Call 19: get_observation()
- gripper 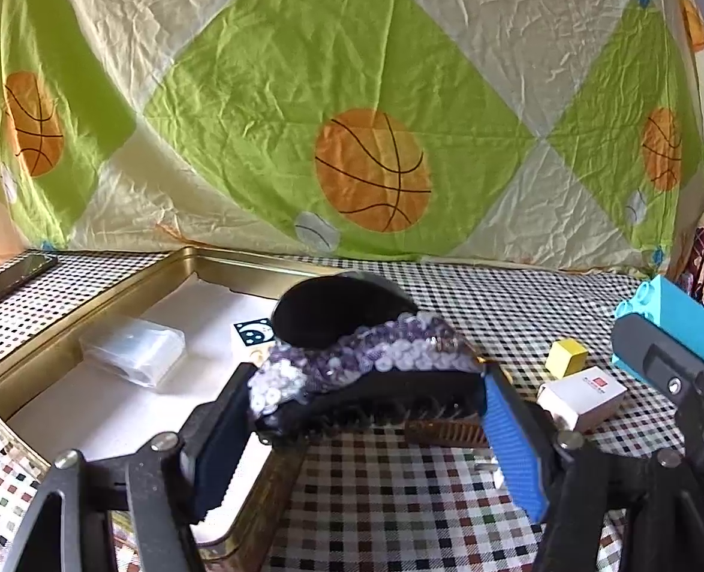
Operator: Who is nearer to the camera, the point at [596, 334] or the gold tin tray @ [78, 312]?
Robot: The gold tin tray @ [78, 312]
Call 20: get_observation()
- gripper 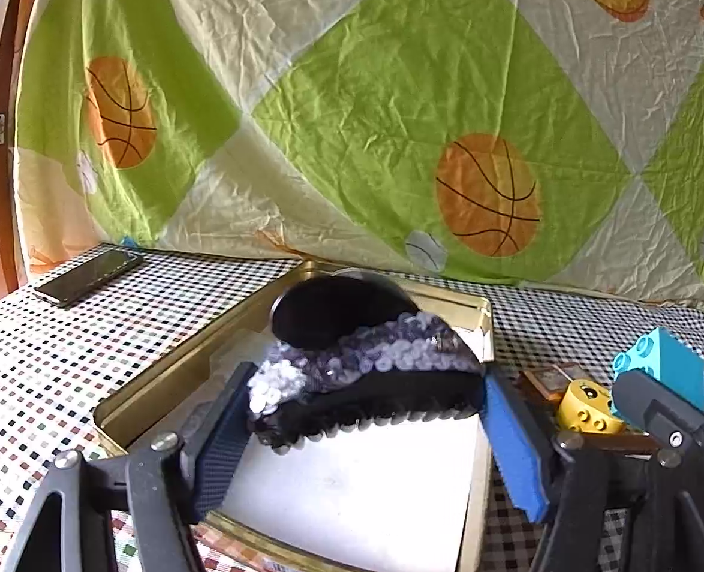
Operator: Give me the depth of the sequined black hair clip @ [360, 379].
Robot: ~0.099 m
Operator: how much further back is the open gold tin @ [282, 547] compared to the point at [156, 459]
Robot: ~0.039 m
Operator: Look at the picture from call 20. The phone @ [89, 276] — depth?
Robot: ~0.376 m
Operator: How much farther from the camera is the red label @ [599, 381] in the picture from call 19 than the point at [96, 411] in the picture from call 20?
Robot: 0.093 m
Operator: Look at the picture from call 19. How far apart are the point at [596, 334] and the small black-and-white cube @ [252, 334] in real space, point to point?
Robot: ~0.381 m
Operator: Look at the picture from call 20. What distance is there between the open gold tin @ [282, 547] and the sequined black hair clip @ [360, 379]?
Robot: ~0.076 m
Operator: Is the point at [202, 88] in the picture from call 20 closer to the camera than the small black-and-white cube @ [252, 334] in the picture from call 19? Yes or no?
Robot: No
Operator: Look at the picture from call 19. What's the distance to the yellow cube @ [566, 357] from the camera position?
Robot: ~0.279 m
